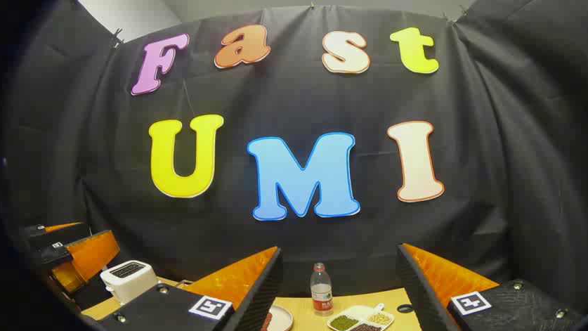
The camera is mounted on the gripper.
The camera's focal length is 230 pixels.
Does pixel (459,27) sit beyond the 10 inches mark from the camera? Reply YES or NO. YES
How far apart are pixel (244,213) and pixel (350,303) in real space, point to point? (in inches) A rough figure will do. ~19 inches
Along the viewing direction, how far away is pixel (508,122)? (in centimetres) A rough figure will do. ~52 centimetres
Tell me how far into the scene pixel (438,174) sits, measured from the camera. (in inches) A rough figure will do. ~26 inches
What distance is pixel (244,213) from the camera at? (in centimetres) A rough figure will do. ~75 centimetres
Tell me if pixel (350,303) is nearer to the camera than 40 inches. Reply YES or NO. YES
